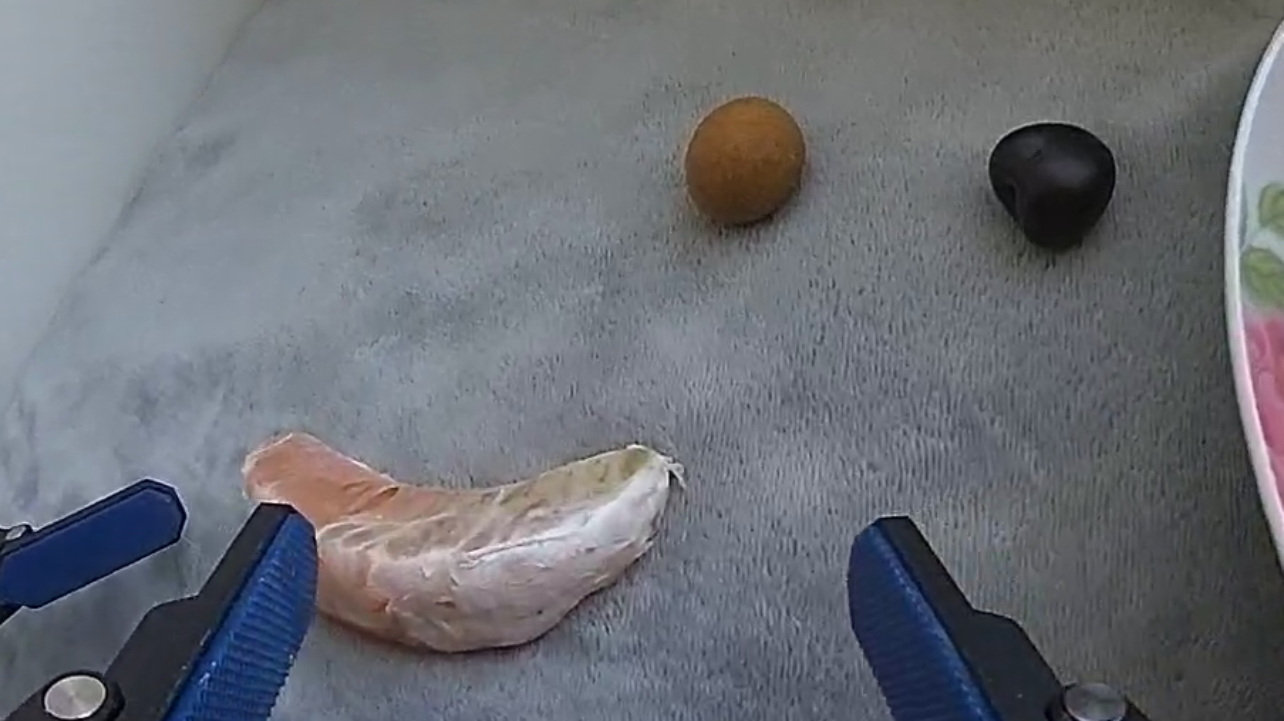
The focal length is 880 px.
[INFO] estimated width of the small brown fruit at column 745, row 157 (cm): 3
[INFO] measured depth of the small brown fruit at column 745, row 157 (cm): 18
